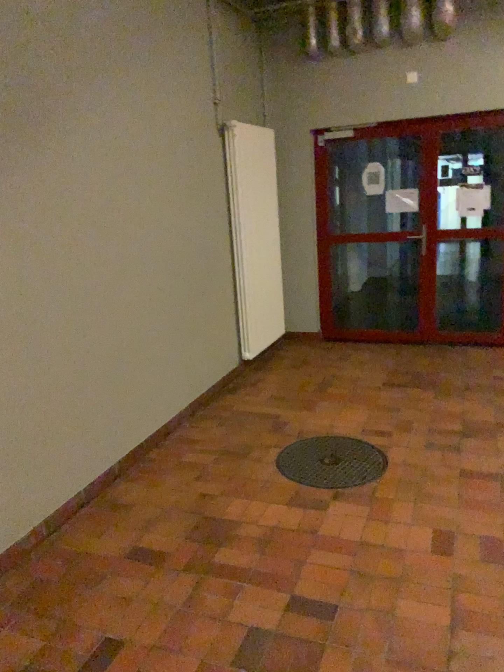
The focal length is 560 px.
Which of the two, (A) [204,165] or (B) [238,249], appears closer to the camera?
(A) [204,165]

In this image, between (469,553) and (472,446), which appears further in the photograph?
(472,446)

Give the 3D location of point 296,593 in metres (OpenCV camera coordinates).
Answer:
(0.18, 1.07, 2.25)

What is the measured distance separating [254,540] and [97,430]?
113 centimetres

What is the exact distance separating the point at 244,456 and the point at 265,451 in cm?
14

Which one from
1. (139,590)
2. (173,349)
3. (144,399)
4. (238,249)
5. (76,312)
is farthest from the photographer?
(238,249)

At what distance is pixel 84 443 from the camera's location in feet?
10.0

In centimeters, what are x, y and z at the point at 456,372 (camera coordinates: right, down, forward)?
(170, 36, 461)

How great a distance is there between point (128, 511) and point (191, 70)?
121 inches

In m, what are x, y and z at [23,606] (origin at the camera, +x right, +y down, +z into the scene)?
(-0.93, 1.13, 2.28)

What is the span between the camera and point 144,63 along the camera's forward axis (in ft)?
11.4

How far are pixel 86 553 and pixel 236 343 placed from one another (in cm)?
255

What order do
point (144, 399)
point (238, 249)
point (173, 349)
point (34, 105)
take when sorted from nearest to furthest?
point (34, 105) < point (144, 399) < point (173, 349) < point (238, 249)

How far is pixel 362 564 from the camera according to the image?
7.82 ft

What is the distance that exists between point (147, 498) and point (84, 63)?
2346 mm

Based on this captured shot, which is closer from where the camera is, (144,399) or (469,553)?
(469,553)

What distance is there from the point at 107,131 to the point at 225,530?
7.40ft

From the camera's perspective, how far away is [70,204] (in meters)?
2.90

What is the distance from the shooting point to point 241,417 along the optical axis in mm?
4039

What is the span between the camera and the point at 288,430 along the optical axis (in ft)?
12.4

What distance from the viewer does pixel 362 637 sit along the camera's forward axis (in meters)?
2.00

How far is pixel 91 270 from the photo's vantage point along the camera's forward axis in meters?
3.09

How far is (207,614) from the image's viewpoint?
7.14 ft
